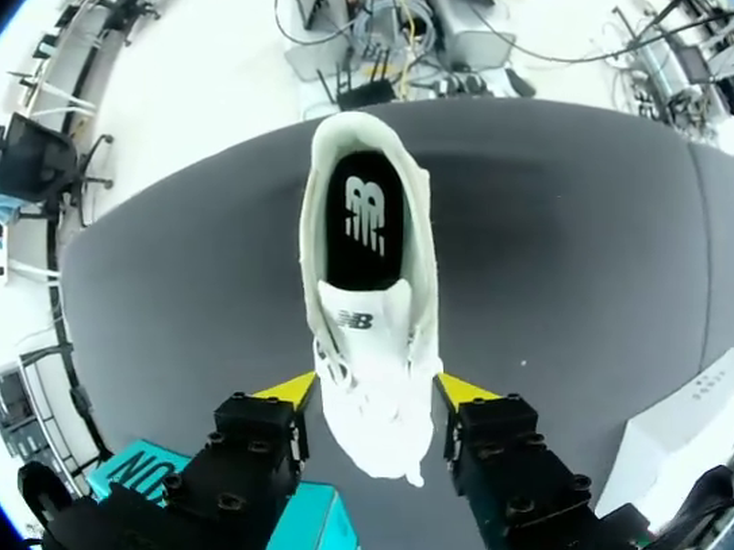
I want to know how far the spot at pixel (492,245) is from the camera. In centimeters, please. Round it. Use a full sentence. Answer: The z-distance from the camera to the spot at pixel (492,245) is 24 centimeters.
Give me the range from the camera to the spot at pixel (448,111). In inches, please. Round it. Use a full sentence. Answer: From the viewpoint of this photo, the spot at pixel (448,111) is 9 inches away.
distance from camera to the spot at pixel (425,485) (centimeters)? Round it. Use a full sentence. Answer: Looking through the camera, the spot at pixel (425,485) is about 26 centimeters away.
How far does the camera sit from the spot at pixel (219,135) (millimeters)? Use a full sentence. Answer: The camera is separated from the spot at pixel (219,135) by 1075 millimeters.
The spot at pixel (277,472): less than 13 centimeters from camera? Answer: Yes
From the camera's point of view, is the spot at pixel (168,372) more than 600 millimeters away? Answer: No
